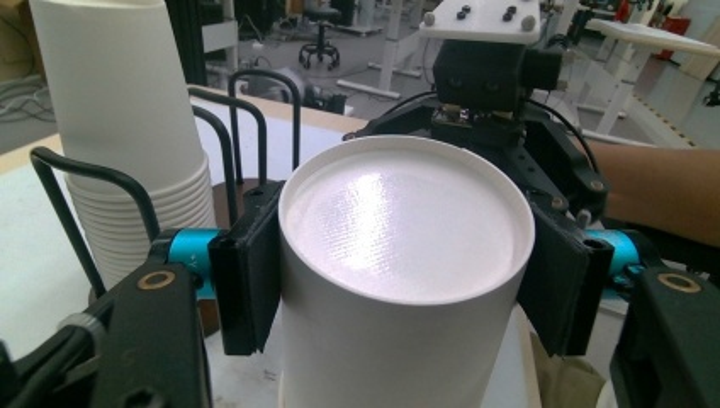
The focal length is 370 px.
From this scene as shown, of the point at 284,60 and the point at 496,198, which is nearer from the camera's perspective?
the point at 496,198

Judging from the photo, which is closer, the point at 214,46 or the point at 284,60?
the point at 214,46

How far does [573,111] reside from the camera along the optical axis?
2.83 metres

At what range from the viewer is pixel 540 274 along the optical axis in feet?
0.28

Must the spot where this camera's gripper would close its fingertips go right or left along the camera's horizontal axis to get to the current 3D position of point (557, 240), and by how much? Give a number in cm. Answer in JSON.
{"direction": "right", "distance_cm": 3.4}

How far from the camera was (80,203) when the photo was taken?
0.20 metres

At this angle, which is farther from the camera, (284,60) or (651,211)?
(284,60)

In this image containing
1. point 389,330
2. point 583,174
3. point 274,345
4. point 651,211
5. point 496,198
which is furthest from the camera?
point 651,211

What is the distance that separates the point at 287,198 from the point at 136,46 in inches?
5.33

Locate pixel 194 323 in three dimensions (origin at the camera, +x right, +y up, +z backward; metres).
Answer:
(-0.026, -0.019, -0.058)

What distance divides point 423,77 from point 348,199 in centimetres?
334.2

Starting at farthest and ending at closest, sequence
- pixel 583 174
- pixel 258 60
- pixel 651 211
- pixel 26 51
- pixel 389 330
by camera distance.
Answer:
pixel 258 60, pixel 26 51, pixel 651 211, pixel 583 174, pixel 389 330

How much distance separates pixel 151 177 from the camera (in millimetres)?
194

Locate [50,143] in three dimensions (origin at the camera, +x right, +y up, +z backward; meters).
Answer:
(-0.368, 0.071, -0.434)

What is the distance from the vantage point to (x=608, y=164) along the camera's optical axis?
28.7 centimetres

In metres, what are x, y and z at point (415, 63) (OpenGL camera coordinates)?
(0.520, 1.326, -3.486)

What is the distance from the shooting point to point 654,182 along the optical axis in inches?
11.13

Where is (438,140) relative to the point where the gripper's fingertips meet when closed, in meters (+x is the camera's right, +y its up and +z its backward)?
(0.034, 0.043, -0.091)

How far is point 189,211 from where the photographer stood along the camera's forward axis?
0.22m

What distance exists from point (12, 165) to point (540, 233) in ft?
1.66

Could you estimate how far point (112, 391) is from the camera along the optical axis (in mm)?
46

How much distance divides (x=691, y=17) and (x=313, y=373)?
15.974 feet

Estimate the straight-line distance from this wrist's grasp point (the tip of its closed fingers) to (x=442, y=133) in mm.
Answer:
105

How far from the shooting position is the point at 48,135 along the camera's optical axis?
169.0 centimetres

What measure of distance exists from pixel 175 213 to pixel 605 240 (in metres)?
0.21

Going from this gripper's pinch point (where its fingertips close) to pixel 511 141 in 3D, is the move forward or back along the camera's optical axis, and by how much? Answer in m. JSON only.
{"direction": "forward", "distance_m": 0.071}

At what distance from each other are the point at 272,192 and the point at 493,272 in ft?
0.19
